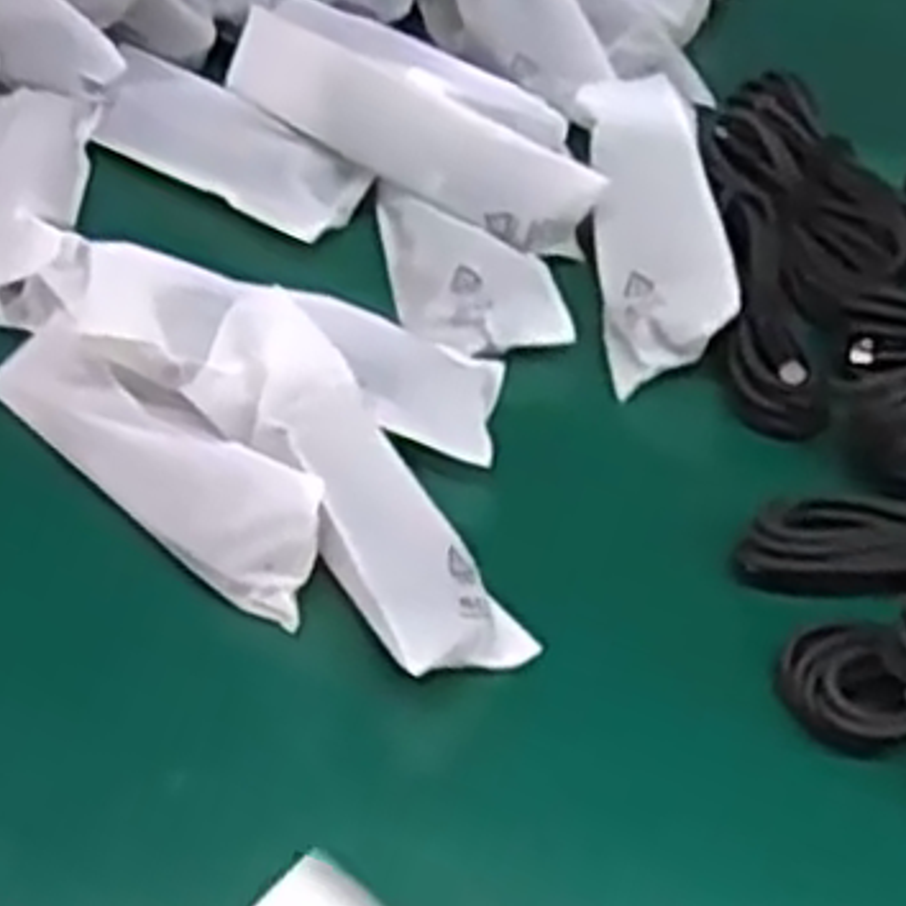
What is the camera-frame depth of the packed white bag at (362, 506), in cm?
51.3
